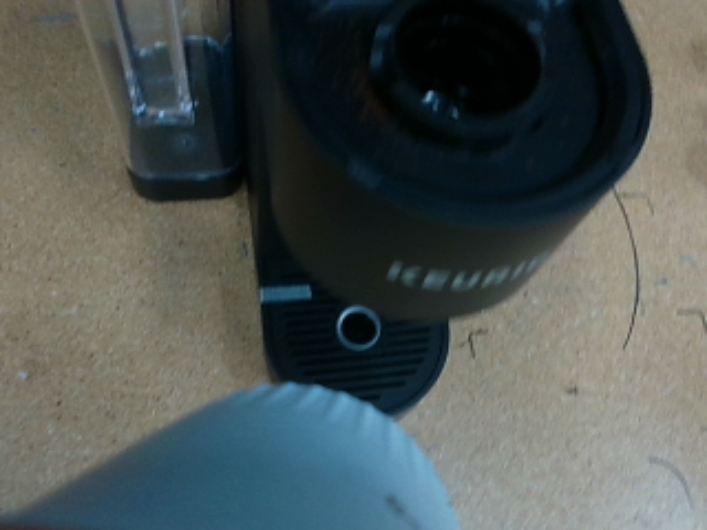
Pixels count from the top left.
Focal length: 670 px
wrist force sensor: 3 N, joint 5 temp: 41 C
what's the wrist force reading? The wrist force sensor reads 3 N.
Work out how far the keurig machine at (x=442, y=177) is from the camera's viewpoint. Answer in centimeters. 20.0
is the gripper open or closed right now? can't tell, only one grey part shows
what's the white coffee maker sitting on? it's black, on a tan speckled surface
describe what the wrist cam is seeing A black Keurig coffee maker sits on a tan, speckled surface, with its top open and a clear container on its left side. A small silver ring is on the drip tray area below. A grey, ridged rounded part, likely the gripper's, pokes in from the bottom edge.
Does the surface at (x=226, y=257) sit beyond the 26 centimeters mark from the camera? Yes.
